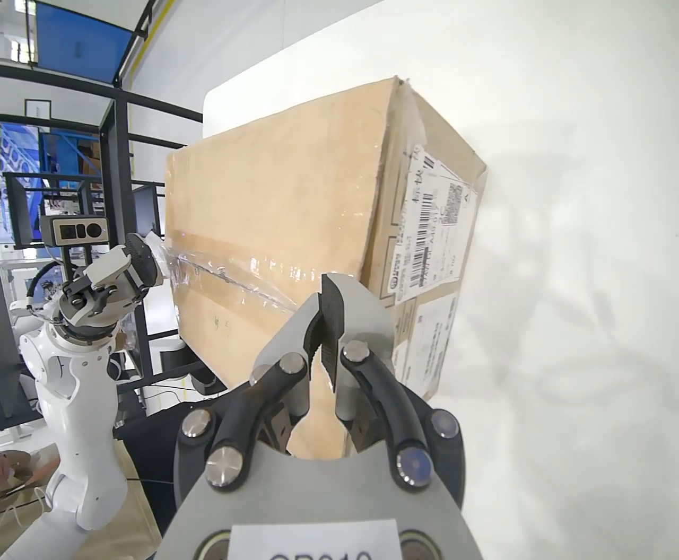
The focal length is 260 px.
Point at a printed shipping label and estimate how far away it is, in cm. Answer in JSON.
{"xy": [439, 204], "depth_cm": 16.8}
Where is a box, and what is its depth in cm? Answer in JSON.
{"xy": [359, 181], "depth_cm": 12.2}
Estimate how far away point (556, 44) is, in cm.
16.7
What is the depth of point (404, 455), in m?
0.060
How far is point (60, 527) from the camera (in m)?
0.375
